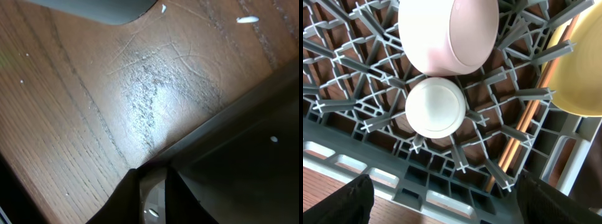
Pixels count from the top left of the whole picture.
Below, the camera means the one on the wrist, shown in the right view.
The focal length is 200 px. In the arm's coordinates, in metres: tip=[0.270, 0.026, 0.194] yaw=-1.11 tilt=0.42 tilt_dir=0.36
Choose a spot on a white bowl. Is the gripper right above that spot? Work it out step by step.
White bowl: at (450, 31)
Spot straight below the gripper: (435, 129)
Error right in the picture ≈ 0.011 m
Error up in the picture ≈ 0.103 m
Picture right, in the arm's axes = (cos(yaw), sin(yaw)) = (cos(-1.11), sin(-1.11)) = (0.445, -0.896)
Picture up, in the arm's axes = (-sin(yaw), cos(yaw)) = (0.896, 0.445)
Move = error right · picture right + error up · picture up = 0.011 · (0.445, -0.896) + 0.103 · (0.896, 0.445) = (0.097, 0.036) m
New position = tip + move = (0.270, 0.026) + (0.097, 0.036) = (0.367, 0.062) m
Length of the move = √(0.097² + 0.036²) = 0.103 m
Lined up (within 0.02 m)? 0.103 ≥ 0.02, so no
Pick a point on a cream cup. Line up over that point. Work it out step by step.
Cream cup: at (435, 107)
Spot straight below the gripper: (435, 129)
Error right in the picture ≈ -0.002 m
Error up in the picture ≈ 0.034 m
Picture right, in the arm's axes = (cos(yaw), sin(yaw)) = (cos(-1.11), sin(-1.11)) = (0.445, -0.896)
Picture up, in the arm's axes = (-sin(yaw), cos(yaw)) = (0.896, 0.445)
Move = error right · picture right + error up · picture up = -0.002 · (0.445, -0.896) + 0.034 · (0.896, 0.445) = (0.030, 0.017) m
New position = tip + move = (0.270, 0.026) + (0.030, 0.017) = (0.300, 0.043) m
Length of the move = √(0.030² + 0.017²) = 0.034 m
Lined up before the move (within 0.02 m)? 0.034 ≥ 0.02, so no
